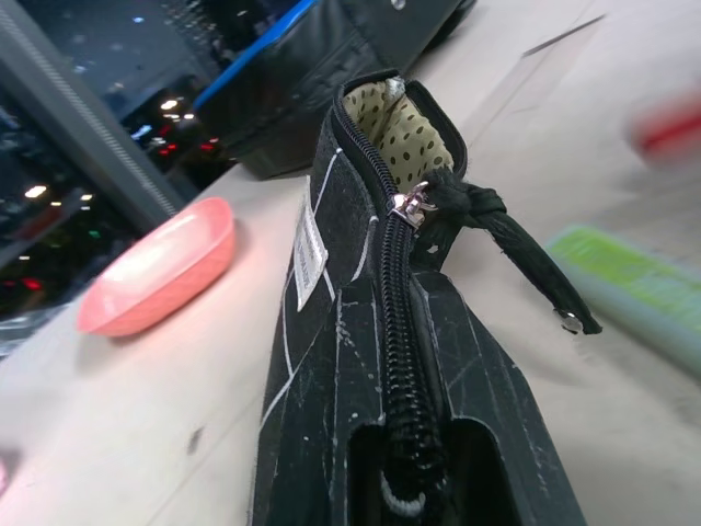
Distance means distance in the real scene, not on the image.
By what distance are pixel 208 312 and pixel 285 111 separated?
7.76 inches

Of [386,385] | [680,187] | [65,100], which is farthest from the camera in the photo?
[65,100]

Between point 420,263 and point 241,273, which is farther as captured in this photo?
point 241,273

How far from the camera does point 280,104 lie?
1.295 feet

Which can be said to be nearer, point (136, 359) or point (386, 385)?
point (386, 385)

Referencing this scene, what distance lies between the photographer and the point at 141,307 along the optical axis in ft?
1.13

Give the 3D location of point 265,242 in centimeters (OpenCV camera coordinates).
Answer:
(-7.8, -2.2, 39.7)

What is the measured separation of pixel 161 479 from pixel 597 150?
28.5 cm

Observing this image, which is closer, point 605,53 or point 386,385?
point 386,385

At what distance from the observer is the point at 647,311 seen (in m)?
0.14

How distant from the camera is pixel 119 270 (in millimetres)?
445

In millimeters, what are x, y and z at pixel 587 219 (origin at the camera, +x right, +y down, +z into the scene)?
(106, -21, 192)

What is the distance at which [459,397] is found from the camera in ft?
0.20

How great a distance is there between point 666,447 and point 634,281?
60 millimetres

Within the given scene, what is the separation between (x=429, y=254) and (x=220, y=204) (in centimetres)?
36.7

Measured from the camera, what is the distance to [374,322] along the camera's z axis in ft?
0.23

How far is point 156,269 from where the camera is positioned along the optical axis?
43.8cm

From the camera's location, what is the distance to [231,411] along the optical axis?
231 mm

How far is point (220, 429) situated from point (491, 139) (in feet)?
0.84

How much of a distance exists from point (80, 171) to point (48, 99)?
0.16m

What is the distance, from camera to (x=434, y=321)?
6.9cm

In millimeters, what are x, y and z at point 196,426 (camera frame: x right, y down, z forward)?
(-86, 89, 238)

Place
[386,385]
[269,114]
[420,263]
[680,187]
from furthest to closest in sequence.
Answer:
[269,114]
[680,187]
[420,263]
[386,385]
